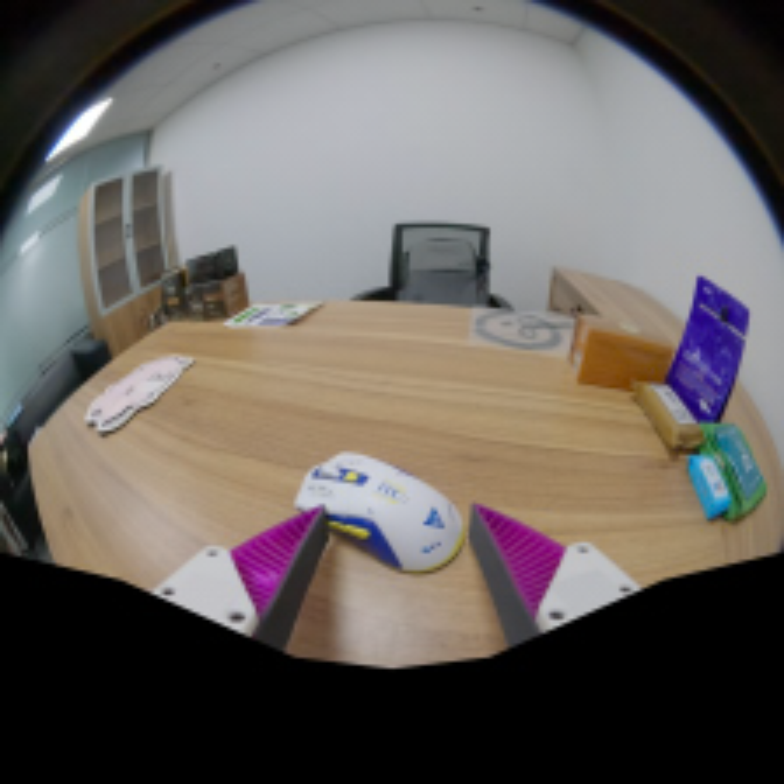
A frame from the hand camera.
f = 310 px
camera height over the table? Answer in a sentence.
The lens's height over the table is 19.0 centimeters.
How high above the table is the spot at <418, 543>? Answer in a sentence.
Relative to the table, the height of the spot at <418, 543> is 2.3 centimeters.
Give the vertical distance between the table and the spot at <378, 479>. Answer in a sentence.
Relative to the table, the height of the spot at <378, 479> is 4.3 centimeters.
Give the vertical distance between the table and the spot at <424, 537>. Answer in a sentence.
Relative to the table, the height of the spot at <424, 537> is 2.5 centimeters.
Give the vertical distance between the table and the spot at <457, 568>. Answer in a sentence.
The spot at <457, 568> is 0.0 centimeters above the table.
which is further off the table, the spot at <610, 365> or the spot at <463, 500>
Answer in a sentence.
Of the spot at <610, 365> and the spot at <463, 500>, the spot at <610, 365> is higher.
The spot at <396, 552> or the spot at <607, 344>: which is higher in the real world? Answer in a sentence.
Of the spot at <396, 552> and the spot at <607, 344>, the spot at <607, 344> is higher.
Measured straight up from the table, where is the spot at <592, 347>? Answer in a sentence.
Relative to the table, the height of the spot at <592, 347> is 5.1 centimeters.
